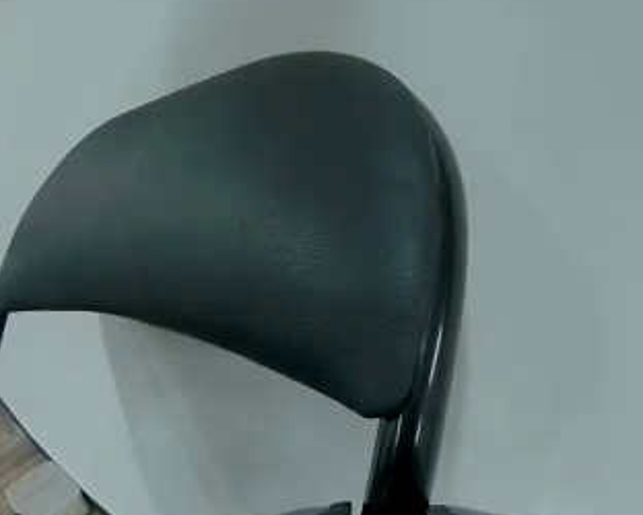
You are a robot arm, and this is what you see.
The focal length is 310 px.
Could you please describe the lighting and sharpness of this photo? The photo is softly and rather dimly lit, with a cool greenish tint and a slightly soft focus.
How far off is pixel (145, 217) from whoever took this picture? 6.1 in
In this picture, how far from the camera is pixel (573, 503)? 5.4 in
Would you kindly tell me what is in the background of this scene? There is a plain, pale wall in the background, with a bit of brownish surface at the lower left.
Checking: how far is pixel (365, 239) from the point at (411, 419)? 2.5 in
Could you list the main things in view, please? Dark padded chair backrest, shiny black frame, pale wall, small whitish object at the lower left.
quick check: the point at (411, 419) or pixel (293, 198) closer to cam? The point at (411, 419)
